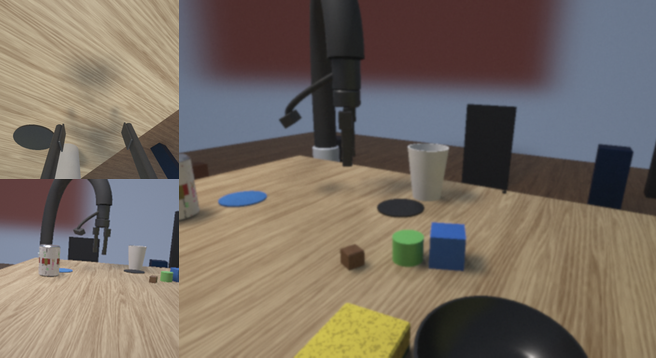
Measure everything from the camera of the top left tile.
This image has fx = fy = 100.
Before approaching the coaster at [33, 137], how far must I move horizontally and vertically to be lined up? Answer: Adjust 13.4 centimetres to the left and 10.5 centimetres down.
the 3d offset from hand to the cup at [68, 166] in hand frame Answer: That's 5.0 centimetres to the left, 14.1 centimetres down and 1.2 centimetres forward.
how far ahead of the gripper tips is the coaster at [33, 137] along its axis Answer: 5.8 centimetres or so.
